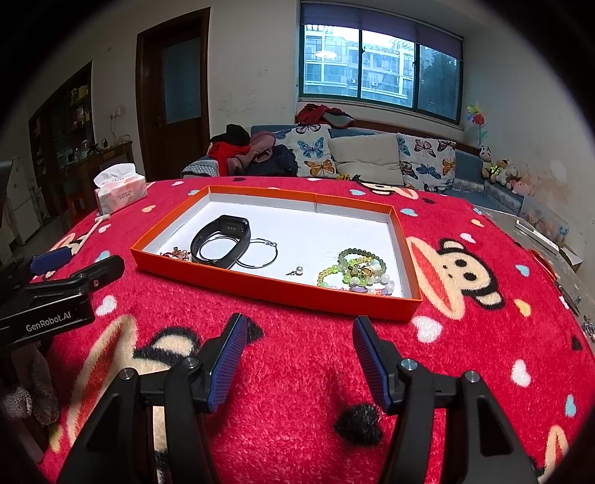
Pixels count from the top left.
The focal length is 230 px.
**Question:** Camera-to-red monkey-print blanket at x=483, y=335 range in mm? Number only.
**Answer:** 159

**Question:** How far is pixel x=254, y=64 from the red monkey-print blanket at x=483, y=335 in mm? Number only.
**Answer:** 2217

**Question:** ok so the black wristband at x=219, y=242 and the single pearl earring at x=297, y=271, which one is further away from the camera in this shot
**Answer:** black wristband

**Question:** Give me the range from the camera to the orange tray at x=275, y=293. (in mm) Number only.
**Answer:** 189

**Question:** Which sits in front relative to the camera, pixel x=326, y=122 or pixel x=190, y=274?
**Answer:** pixel x=190, y=274

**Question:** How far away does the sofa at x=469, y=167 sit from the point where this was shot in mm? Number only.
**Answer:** 1606

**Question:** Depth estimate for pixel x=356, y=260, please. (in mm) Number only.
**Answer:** 245

